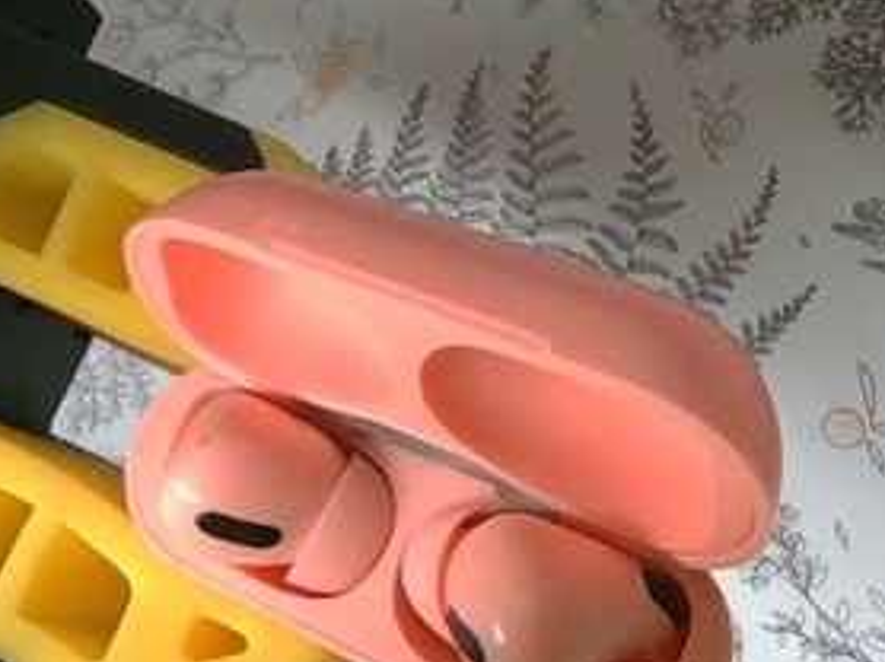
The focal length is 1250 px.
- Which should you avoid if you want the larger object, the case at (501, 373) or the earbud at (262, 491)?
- the earbud
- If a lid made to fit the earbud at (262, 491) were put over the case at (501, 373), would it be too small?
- yes
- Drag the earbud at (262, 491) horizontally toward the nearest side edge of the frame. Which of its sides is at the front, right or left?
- left
